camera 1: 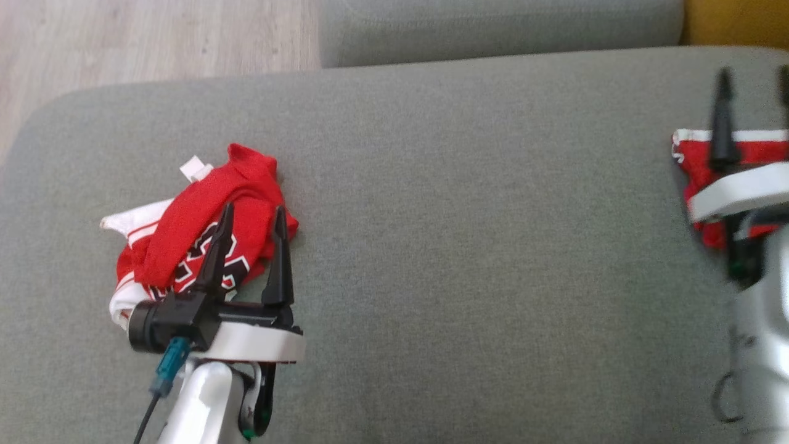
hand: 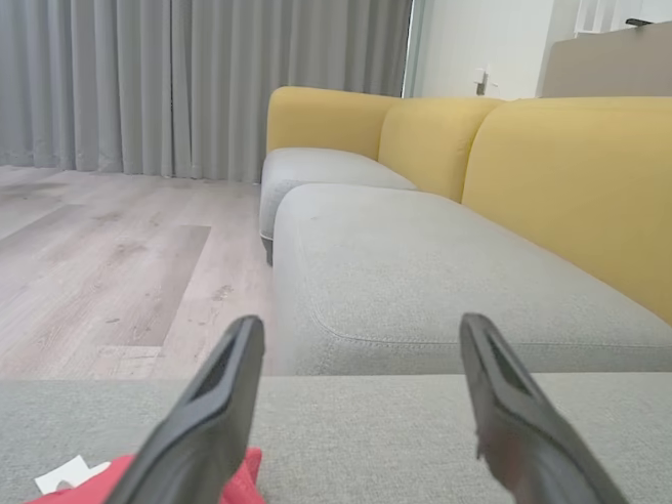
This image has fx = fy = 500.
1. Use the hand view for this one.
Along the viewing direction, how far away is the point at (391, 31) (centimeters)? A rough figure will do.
346
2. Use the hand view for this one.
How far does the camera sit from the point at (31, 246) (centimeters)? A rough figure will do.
181
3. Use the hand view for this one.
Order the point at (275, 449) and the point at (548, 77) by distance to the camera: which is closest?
point at (275, 449)
